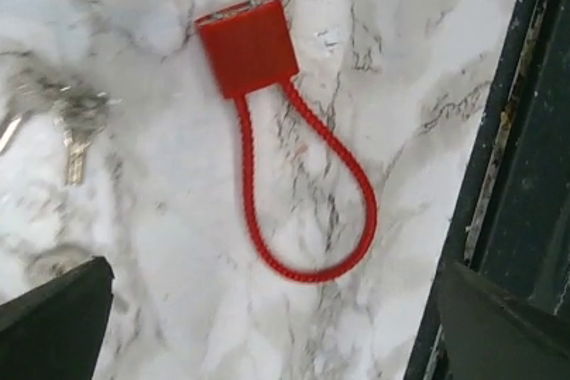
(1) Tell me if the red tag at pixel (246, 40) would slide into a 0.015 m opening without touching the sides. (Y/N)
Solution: N.
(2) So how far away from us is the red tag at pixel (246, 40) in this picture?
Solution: 0.210 m.
